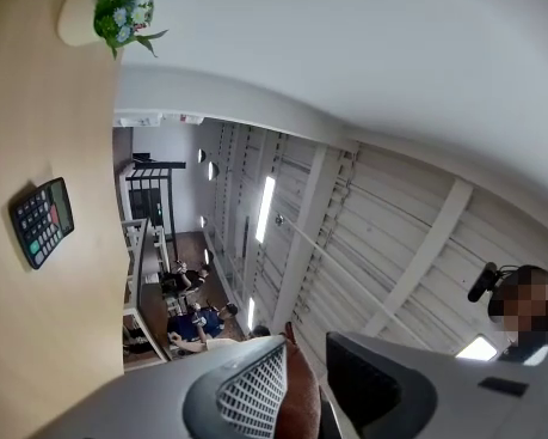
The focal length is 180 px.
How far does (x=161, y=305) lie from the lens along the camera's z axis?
3.938ft

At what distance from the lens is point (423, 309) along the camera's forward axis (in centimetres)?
134.4

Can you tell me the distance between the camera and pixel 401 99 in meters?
0.610

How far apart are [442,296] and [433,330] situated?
427mm

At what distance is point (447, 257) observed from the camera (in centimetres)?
118.9

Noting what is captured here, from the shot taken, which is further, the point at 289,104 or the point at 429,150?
the point at 289,104

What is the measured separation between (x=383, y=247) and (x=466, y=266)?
903mm

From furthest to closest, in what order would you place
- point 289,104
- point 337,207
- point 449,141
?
1. point 337,207
2. point 289,104
3. point 449,141

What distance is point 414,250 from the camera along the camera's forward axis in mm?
1483

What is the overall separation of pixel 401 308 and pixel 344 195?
5.223ft

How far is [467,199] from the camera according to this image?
872mm

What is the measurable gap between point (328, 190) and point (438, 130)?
5.626 ft

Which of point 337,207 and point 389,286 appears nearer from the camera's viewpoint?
point 389,286

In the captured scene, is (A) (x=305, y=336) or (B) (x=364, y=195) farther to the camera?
(A) (x=305, y=336)

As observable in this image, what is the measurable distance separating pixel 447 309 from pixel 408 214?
1068mm

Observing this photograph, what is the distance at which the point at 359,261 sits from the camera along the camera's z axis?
2.093 m

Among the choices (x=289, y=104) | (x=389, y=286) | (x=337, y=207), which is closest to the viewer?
(x=289, y=104)

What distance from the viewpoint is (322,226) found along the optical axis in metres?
2.663

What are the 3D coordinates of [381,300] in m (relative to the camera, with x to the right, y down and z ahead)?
(1.294, 0.975, 1.786)

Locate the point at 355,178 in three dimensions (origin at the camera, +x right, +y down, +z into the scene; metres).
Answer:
(1.008, -0.539, 2.124)

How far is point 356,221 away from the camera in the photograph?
2.140 meters

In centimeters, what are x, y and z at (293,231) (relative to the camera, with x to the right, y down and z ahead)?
(34.7, 21.4, 326.5)

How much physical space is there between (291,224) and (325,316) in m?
1.675
